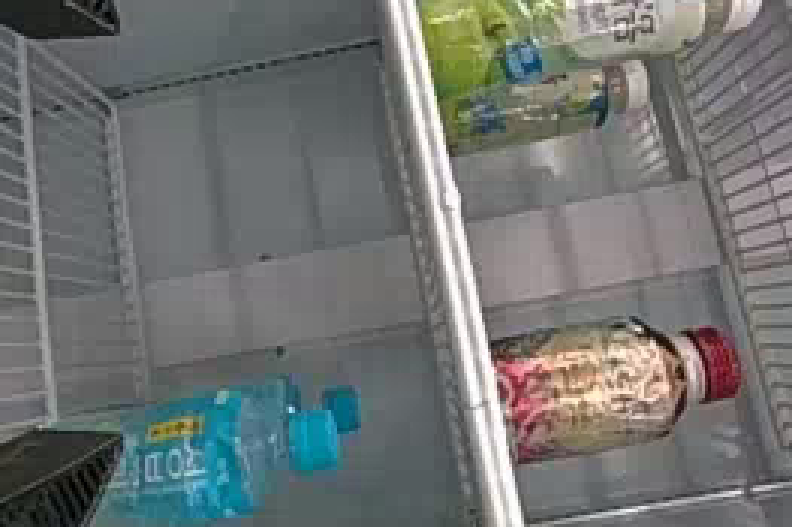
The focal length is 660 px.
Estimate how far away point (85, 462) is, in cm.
15.7
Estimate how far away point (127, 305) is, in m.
0.631
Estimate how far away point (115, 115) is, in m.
0.677
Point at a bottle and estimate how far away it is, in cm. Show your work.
Position in the image: (600, 380)
Opposite edges: (609, 319), (630, 444)
Apparent size = sqrt((630 - 609)**2 + (444 - 319)**2) = 127 px
True size ~ 6.2 cm
Depth = focal length * true size / apparent size = 660 * 6.2 / 127 = 32.2 cm
